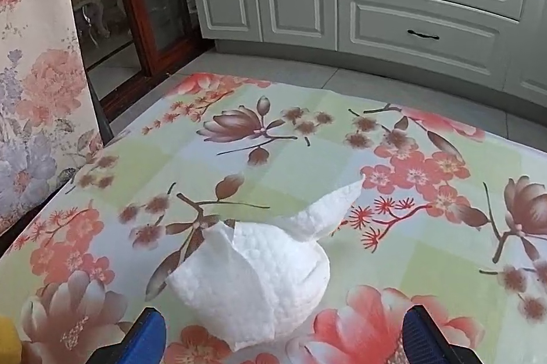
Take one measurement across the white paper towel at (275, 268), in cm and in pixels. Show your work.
Real size ≈ 4.3 cm
Opposite edges: (262, 223), (293, 331)
Apparent size = √((293 − 262)² + (331 − 223)²) = 112 px
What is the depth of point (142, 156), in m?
0.25
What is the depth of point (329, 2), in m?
1.28
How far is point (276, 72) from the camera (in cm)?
155.1
